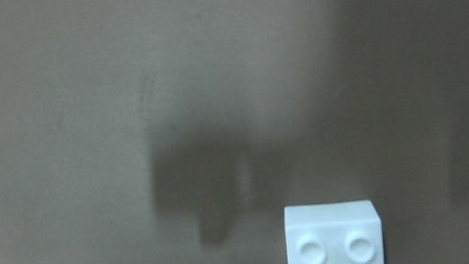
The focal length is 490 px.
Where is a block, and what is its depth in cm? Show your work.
Pixel: (334, 240)
Endpoints: (288, 262), (383, 254)
Size in pixels = √((383 − 288)² + (262 − 254)²) = 95 px
Physical size ≈ 3.2 cm
Depth = focal length × physical size ÷ size in pixels = 490 × 3.2 ÷ 95 = 16.5 cm
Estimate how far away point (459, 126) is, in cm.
17.6
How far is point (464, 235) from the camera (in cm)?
18.2
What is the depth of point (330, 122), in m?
0.176
